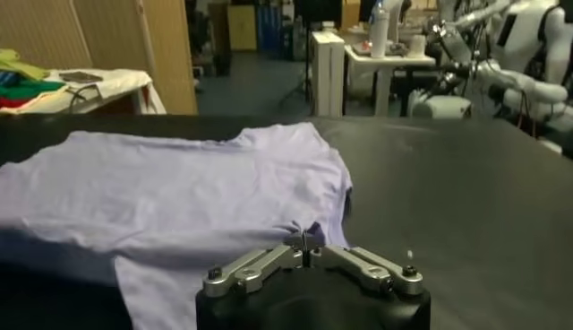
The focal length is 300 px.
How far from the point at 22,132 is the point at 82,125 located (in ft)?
0.38

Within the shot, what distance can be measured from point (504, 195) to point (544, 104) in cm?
170.1

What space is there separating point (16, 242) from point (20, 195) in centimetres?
17.3

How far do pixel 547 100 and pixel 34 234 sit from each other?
1994 mm

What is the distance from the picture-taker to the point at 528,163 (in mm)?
483

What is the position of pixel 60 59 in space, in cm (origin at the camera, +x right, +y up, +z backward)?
(-167.0, 80.9, -213.8)

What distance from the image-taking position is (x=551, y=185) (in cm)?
42.7

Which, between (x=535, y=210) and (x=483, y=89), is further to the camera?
(x=483, y=89)

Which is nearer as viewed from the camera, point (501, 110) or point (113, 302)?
point (113, 302)

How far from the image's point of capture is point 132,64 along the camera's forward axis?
2189mm

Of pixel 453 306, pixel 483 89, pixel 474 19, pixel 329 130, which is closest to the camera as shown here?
pixel 453 306

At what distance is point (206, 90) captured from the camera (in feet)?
13.78

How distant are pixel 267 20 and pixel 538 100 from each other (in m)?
7.07

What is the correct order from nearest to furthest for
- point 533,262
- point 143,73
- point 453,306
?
point 453,306, point 533,262, point 143,73

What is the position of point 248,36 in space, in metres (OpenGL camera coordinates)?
(-1.030, 3.463, -7.613)

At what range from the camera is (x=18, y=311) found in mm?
264

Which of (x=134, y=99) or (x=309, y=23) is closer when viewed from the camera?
(x=134, y=99)

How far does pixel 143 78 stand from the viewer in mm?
1231

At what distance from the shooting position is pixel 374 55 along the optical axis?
1.39 m

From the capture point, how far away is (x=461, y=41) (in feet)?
7.96

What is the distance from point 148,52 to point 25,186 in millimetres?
2006

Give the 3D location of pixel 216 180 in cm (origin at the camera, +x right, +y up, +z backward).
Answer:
(-10.7, -1.6, -43.9)

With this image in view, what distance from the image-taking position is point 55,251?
27.9 cm
